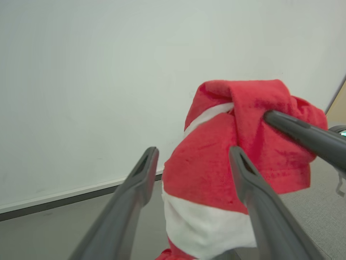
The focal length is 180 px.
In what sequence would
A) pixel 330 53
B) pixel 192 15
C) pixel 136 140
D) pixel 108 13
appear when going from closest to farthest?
pixel 108 13 < pixel 192 15 < pixel 136 140 < pixel 330 53

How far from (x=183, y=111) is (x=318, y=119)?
62.7 cm

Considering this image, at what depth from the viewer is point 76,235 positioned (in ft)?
2.054

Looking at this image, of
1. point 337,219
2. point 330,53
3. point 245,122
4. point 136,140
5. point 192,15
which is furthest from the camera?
point 330,53

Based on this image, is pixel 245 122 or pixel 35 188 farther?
pixel 35 188

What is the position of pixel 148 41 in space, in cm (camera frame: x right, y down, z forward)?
(-7.6, -27.4, 56.5)

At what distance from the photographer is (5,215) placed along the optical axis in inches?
24.15

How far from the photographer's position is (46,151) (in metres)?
0.586

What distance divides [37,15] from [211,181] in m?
0.552

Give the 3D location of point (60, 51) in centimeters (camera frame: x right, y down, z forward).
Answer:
(-29.2, -20.5, 48.4)

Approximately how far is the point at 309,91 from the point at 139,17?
3.956 feet

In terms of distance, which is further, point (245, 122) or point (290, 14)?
point (290, 14)

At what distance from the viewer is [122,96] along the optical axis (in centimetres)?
61.2

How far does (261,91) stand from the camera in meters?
0.134

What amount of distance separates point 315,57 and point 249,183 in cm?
130.2

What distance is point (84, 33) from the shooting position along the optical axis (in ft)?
1.598

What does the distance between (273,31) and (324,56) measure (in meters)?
0.568

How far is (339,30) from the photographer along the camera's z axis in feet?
3.147

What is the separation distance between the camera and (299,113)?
130mm

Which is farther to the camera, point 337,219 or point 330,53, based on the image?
point 330,53

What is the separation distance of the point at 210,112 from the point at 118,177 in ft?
2.311

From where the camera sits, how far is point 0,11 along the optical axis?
401 mm

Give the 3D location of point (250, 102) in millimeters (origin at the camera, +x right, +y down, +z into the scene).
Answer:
(60, -21, 132)
